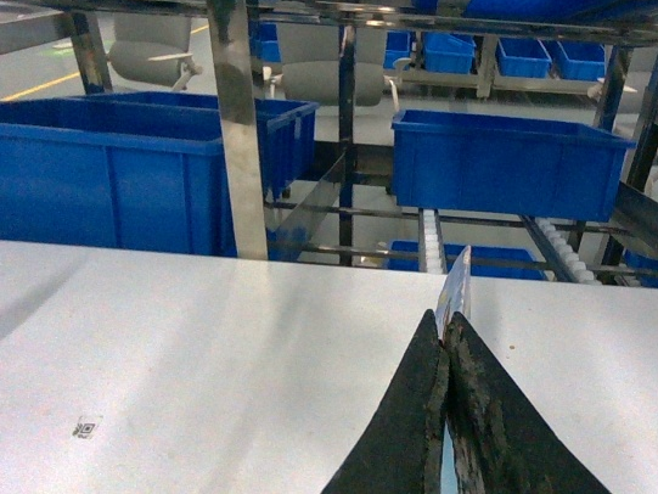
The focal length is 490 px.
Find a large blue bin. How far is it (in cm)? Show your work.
Position in the image: (457, 160)
Edges: (394, 156), (619, 174)
Apparent size = √((619 - 394)² + (174 - 156)²) = 226 px
True size ≈ 45.0 cm
Distance = focal length · true size / apparent size = 490 · 45.0 / 226 = 97.6 cm
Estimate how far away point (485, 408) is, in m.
0.07
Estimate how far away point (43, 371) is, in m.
0.42
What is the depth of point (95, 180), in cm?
61.7
